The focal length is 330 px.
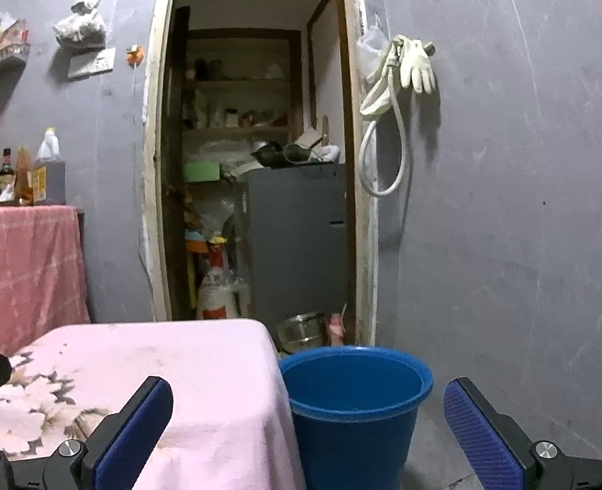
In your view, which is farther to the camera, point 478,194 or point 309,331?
point 309,331

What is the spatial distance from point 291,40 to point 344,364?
2412mm

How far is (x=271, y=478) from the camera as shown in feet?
0.819

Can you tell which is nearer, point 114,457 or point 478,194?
point 114,457

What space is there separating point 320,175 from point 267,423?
128.5cm

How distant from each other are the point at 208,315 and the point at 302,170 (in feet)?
3.416

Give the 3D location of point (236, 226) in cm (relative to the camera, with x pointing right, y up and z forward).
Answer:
(-36.0, 10.5, 181.1)

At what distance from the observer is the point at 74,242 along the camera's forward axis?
77.2 cm

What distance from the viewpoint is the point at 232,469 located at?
0.237 metres

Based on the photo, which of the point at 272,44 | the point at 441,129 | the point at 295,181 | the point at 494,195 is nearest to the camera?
the point at 494,195

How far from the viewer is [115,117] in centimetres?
87.4

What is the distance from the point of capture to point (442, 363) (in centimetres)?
89.4

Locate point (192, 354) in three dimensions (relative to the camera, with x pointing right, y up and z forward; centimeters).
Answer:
(-16.0, -15.7, 44.0)

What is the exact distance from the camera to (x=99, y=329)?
0.528 meters

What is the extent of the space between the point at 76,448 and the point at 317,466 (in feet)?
1.501

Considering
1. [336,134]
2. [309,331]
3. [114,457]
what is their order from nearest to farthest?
1. [114,457]
2. [309,331]
3. [336,134]

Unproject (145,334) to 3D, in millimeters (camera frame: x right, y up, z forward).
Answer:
(-275, -151, 513)

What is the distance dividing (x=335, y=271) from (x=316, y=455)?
1142 mm

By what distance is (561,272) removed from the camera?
494 mm

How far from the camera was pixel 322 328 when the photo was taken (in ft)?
4.233

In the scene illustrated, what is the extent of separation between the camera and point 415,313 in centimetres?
104.8

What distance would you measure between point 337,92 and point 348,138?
71.0cm

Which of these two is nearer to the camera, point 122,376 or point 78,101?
point 122,376
